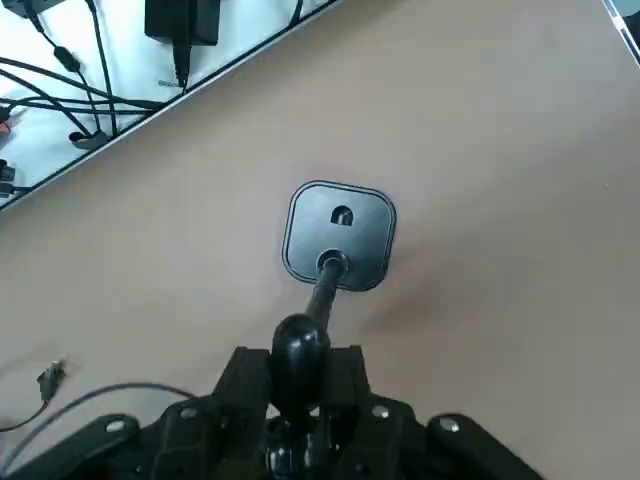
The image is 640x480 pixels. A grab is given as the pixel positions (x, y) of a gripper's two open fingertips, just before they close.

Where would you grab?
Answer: [[35, 389], [64, 370]]

